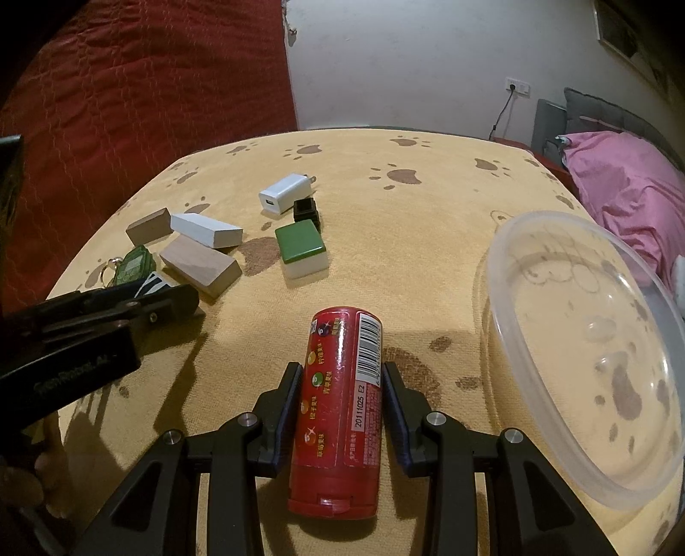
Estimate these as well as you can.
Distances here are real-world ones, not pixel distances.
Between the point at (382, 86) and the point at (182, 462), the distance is 173.0 centimeters.
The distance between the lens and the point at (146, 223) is 22.0 centimeters.
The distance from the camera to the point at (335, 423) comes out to 8.7 centimeters.
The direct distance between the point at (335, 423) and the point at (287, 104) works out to 161.1 centimeters.
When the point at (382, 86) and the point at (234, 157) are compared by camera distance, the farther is the point at (382, 86).
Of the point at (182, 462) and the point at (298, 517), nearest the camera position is the point at (182, 462).
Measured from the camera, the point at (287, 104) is 116.3 centimeters away.
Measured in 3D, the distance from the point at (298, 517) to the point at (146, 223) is 29.7 centimeters.
